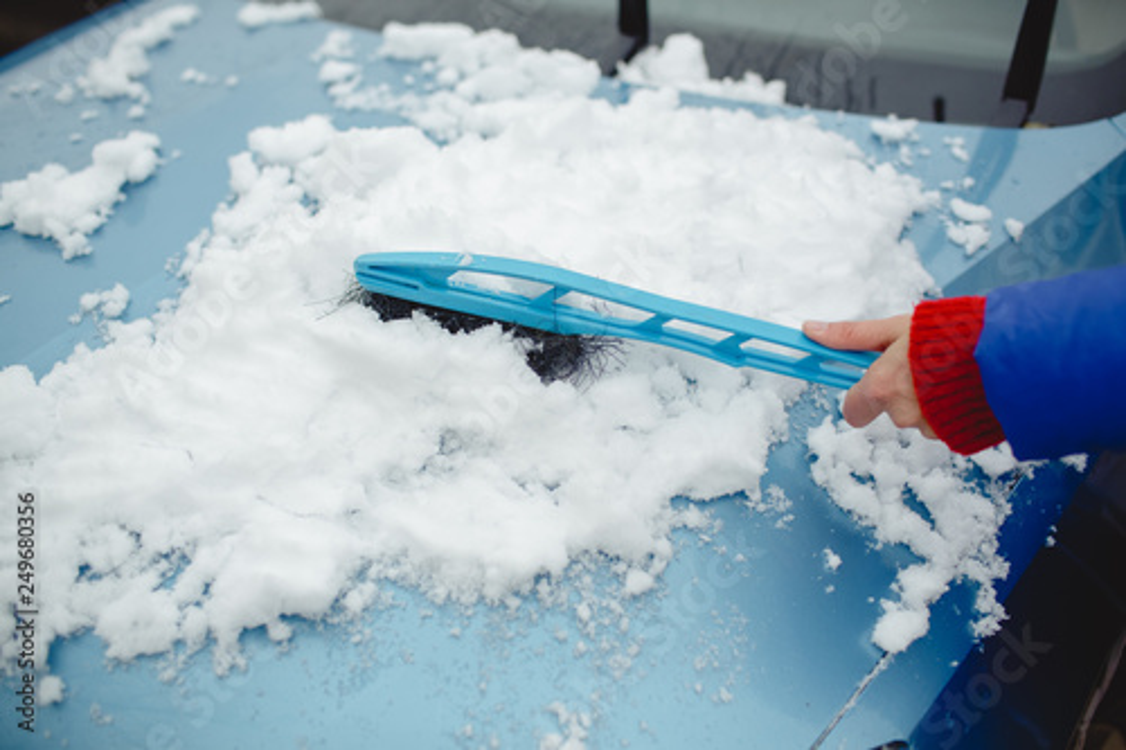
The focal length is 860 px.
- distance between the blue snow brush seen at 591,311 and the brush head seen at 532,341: 5 centimeters
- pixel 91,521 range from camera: 54 centimeters
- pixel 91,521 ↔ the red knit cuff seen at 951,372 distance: 52 centimeters
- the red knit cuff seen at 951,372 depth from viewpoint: 48 centimeters
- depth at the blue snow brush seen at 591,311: 58 centimeters
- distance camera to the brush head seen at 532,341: 60 centimeters
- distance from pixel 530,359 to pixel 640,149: 24 centimeters
